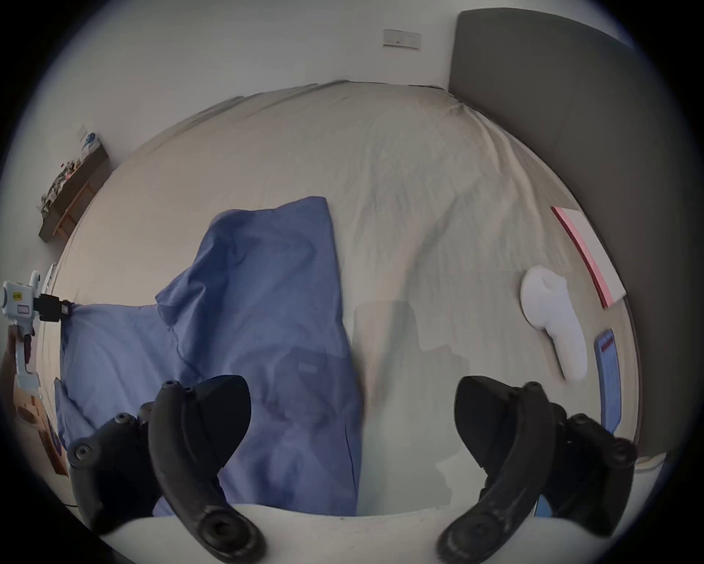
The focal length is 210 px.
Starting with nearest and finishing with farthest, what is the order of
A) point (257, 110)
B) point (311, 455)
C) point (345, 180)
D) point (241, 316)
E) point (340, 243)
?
point (311, 455) < point (241, 316) < point (340, 243) < point (345, 180) < point (257, 110)

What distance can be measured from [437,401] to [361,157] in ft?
1.14

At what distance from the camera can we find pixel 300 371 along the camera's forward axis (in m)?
0.16

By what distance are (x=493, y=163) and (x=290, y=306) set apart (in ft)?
1.49

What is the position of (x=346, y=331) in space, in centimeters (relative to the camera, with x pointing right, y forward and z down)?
(-0.5, 17.7, 4.2)

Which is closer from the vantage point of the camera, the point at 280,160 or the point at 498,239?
the point at 498,239

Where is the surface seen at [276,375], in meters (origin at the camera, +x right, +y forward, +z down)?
(-0.063, 0.157, 0.078)

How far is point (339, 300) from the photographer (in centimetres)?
19.0

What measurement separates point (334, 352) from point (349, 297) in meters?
0.05

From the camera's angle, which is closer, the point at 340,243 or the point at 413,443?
the point at 413,443

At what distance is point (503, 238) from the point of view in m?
0.23

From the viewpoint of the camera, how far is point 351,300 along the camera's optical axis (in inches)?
7.48

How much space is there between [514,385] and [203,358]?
30.1cm

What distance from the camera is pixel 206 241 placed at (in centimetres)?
20.2

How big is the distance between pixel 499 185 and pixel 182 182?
621mm

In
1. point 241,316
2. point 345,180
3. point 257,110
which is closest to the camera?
point 241,316

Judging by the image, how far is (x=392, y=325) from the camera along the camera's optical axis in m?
0.18

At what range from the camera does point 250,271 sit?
0.20 meters

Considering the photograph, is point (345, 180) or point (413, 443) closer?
point (413, 443)

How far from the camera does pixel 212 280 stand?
0.19m

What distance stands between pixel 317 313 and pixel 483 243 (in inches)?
8.28

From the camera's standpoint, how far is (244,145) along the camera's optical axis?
359 millimetres

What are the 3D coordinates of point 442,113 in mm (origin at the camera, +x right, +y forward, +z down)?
(275, 457, -511)
